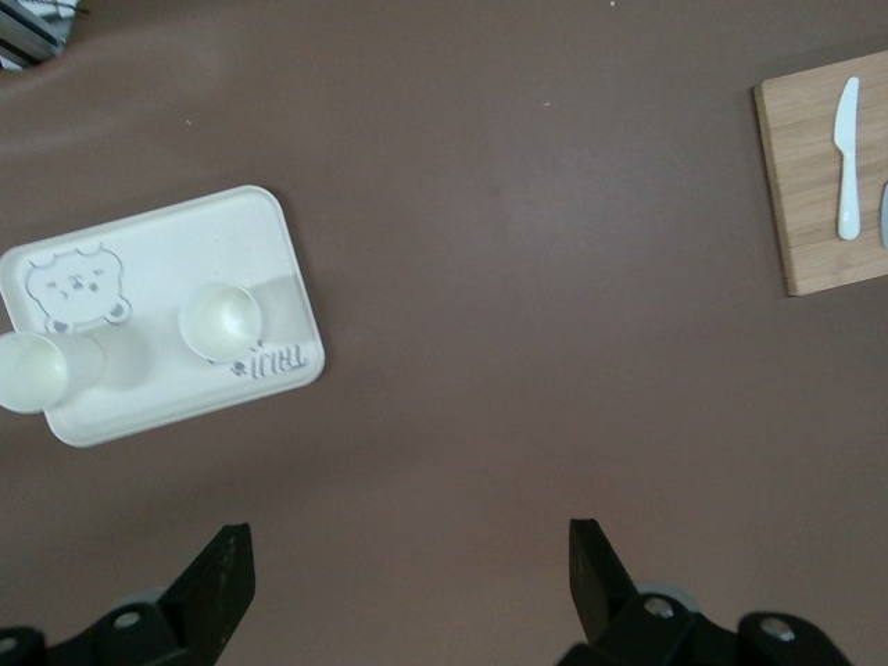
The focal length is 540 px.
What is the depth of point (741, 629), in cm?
9.8
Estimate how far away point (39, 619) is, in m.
0.607
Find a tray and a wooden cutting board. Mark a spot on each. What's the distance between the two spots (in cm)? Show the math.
Tray: pixel (168, 403), depth ≈ 58.9 cm
Wooden cutting board: pixel (812, 208), depth ≈ 58.9 cm
Difference in the image plane ≈ 74.4 cm
Depth difference = 58.9 − 58.9 = 0.0 cm
Straight-line distance = √(difference in the image plane² + depth difference²) = √(74.4² + 0.0²) = 74.4 cm
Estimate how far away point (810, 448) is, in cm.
62.8
